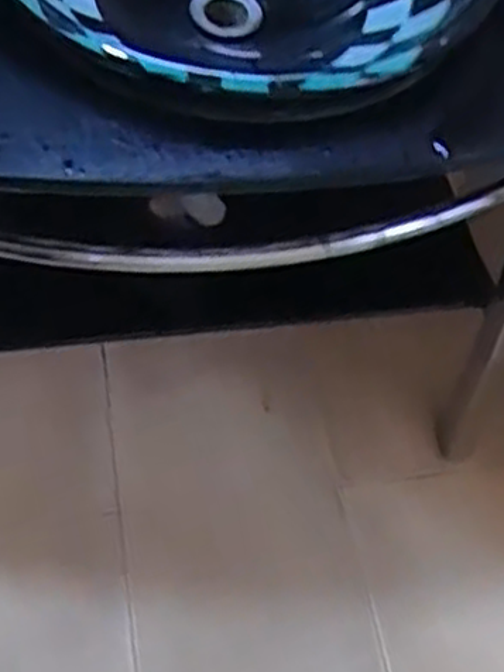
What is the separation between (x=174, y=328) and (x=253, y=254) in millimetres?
307

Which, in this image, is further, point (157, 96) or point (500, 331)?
point (500, 331)

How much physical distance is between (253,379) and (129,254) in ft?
1.88

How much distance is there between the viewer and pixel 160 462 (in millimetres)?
1294

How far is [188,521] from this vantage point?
1.30 metres

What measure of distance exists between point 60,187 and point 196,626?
30.84 inches

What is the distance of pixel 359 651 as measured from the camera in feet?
4.11

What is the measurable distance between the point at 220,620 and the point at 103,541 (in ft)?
0.58

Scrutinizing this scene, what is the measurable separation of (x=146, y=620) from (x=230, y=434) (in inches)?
9.86

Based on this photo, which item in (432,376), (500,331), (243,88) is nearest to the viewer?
(243,88)

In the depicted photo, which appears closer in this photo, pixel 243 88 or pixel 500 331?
pixel 243 88

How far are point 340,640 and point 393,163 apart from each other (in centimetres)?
77.3

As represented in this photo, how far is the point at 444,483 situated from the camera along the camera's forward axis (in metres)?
1.35

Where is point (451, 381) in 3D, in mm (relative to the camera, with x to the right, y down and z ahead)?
(256, 57, 1292)

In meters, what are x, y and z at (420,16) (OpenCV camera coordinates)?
(0.132, -0.251, 0.754)

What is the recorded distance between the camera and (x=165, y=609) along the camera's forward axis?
1270 millimetres

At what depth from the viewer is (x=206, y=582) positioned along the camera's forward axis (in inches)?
50.66

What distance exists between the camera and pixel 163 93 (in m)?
0.66

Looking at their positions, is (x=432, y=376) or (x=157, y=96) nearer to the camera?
(x=157, y=96)

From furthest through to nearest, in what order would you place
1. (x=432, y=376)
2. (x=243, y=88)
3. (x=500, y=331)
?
(x=432, y=376) > (x=500, y=331) > (x=243, y=88)

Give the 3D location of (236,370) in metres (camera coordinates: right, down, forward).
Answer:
(-0.021, 0.043, 1.292)

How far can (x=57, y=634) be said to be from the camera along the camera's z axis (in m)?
1.23

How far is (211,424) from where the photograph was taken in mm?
1297
